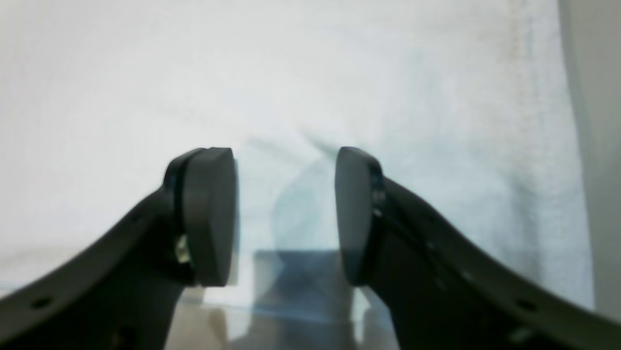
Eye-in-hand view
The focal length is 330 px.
Question: What depth would a depth sensor at the camera report for the t-shirt at pixel (x=337, y=63), in cm? Answer in a sentence.
Answer: The t-shirt at pixel (x=337, y=63) sits about 13.3 centimeters away.

Question: Checking: how far is the surface at (x=533, y=105) from my camera right now, in cm? Tell me briefly.
Answer: Roughly 12.1 centimeters from the viewpoint.

Question: Depth ordering question: the surface at (x=197, y=232) in front of the surface at (x=229, y=49) relative to the camera?
Answer: Yes.

Question: Can you measure the t-shirt at pixel (x=337, y=63) to the surface at (x=424, y=294), in cm? Tell me briefly.
Answer: About 9.6 centimeters.

